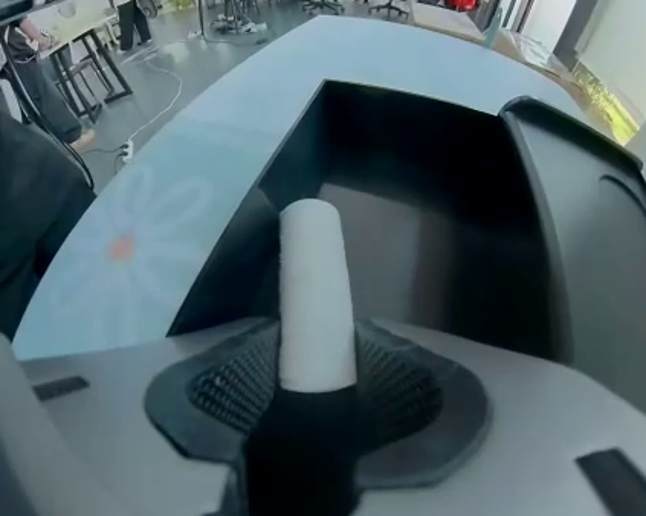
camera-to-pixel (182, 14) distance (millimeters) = 2450
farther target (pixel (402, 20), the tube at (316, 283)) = pixel (402, 20)
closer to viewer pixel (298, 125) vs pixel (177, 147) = pixel (298, 125)
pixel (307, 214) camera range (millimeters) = 120
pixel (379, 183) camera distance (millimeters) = 165
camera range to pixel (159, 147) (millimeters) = 180
